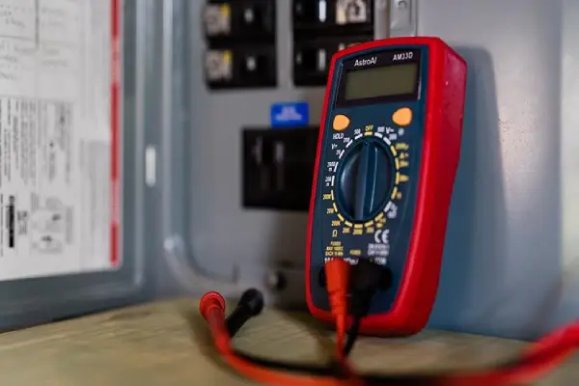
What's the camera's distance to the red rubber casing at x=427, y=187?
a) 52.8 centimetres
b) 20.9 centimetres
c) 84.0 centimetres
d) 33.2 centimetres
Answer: a
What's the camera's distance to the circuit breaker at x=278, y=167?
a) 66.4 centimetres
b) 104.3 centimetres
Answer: a
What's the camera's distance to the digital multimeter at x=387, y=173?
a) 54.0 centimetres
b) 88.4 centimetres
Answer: a
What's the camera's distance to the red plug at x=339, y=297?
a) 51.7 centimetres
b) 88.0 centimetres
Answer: a
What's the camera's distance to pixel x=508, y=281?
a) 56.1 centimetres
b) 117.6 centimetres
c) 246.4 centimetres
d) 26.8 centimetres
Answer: a
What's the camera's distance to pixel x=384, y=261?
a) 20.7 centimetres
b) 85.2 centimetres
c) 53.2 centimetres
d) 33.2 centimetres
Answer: c
